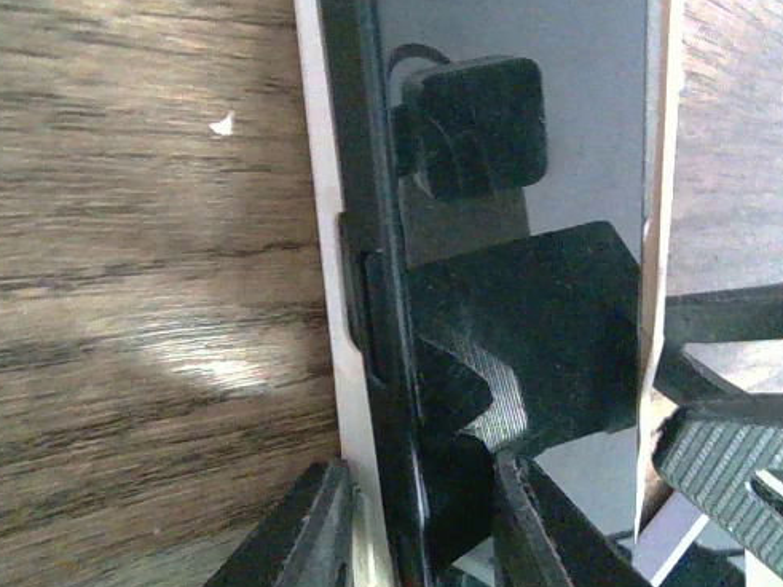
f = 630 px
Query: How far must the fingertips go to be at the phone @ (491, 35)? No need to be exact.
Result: 7 cm
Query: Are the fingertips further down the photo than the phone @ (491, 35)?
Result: yes
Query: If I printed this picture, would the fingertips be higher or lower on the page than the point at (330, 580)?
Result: higher
